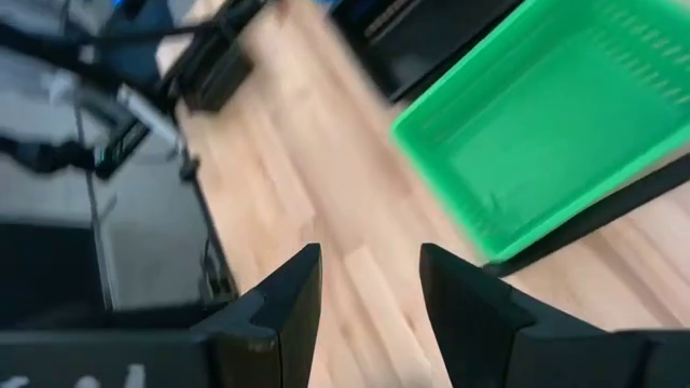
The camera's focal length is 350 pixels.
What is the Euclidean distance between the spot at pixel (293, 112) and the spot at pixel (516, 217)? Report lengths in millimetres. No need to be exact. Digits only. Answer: 429
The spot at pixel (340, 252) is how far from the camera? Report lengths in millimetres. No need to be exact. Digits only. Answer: 500
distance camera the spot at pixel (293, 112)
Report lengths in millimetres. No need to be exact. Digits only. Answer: 588
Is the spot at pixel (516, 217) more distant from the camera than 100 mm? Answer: Yes
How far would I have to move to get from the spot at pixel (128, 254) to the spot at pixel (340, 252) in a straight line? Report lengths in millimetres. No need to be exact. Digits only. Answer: 2311
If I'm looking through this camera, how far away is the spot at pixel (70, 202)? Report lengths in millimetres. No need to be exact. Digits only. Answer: 2627
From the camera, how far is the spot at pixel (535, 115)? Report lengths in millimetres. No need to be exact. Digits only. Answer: 253
